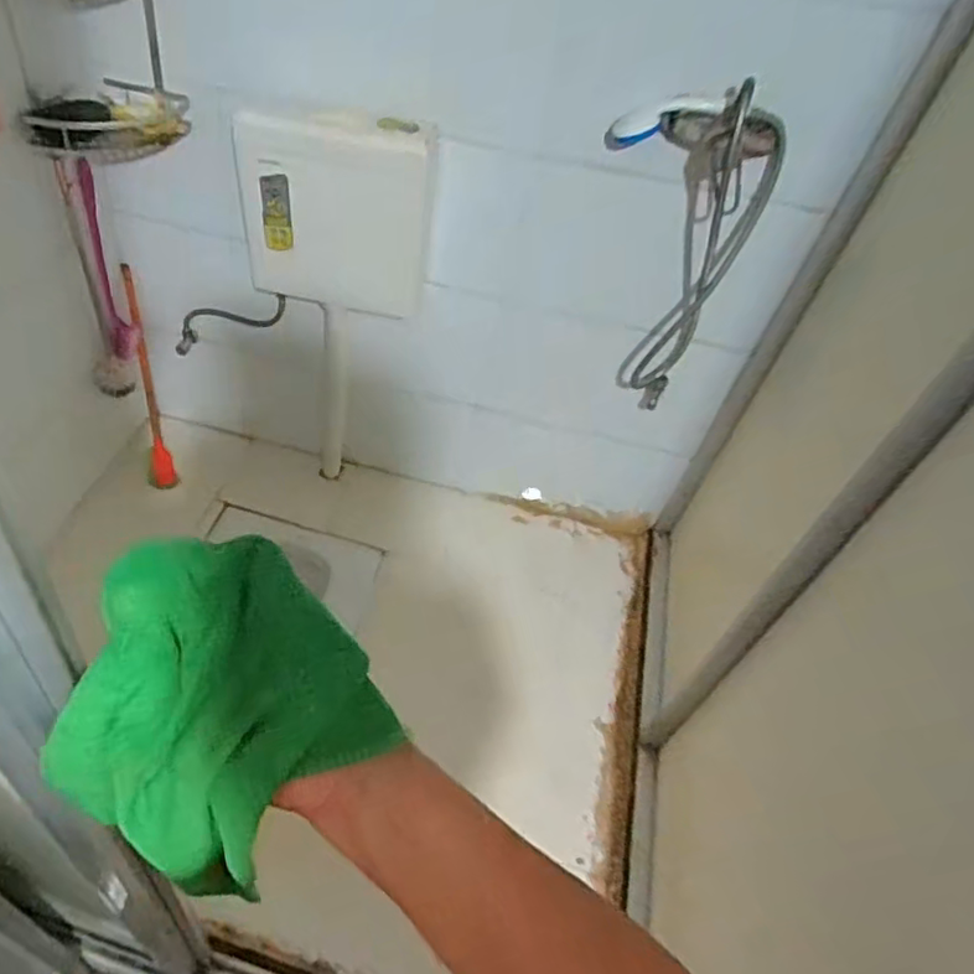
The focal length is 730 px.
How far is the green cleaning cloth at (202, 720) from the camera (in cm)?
39.2
